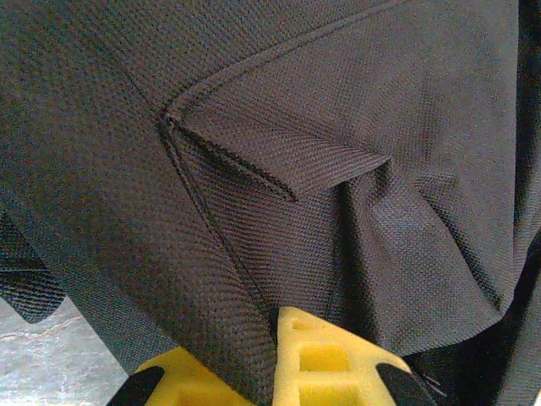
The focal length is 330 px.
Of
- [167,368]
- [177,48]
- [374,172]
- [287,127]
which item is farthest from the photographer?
[374,172]

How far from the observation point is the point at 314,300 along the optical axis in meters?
0.129

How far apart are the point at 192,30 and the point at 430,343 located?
168 millimetres

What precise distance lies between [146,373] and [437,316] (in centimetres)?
14.5

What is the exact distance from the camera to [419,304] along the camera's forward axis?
0.507 feet

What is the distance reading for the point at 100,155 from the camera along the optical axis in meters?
0.067

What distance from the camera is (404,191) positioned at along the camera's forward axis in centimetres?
14.7

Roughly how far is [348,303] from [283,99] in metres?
0.087

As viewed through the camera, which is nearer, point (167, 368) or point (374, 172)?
point (167, 368)

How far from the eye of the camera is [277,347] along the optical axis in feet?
0.232

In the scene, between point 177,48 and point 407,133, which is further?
point 407,133

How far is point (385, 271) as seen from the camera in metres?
0.144

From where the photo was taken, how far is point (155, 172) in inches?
2.95

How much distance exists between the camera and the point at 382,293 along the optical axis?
5.56 inches

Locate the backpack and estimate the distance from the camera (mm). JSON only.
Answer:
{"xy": [279, 169], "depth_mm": 104}

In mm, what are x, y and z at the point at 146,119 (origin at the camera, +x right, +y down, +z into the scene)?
(-29, -20, 79)

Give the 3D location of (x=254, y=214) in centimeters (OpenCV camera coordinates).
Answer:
(-0.4, 0.3, 10.7)

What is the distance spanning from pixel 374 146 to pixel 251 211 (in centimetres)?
7.0
